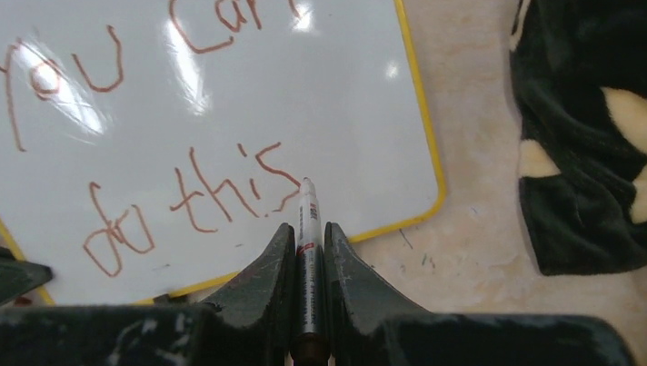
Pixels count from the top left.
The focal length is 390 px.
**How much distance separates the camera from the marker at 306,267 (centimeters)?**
11.9

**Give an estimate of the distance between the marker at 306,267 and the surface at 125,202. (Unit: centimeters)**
24.1

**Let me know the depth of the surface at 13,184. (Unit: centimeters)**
29.7

